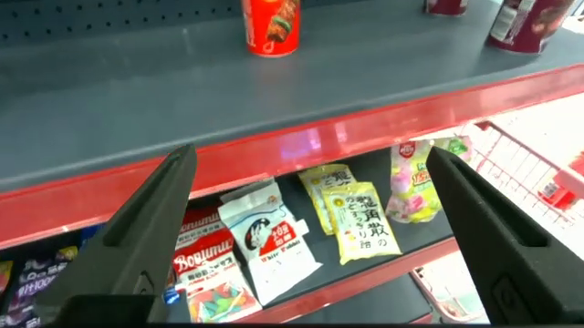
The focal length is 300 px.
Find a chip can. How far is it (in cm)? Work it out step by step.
Pixel: (270, 15)
Edge pixels: (245, 28), (298, 28)
Apparent span = 298 - 245 = 53 px
True span ≈ 6.4 cm
Distance from the camera = focal length × true span / apparent span = 300 × 6.4 / 53 = 36.2 cm
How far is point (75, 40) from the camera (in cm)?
41.4
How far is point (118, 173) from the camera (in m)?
0.23
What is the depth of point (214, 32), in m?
0.43
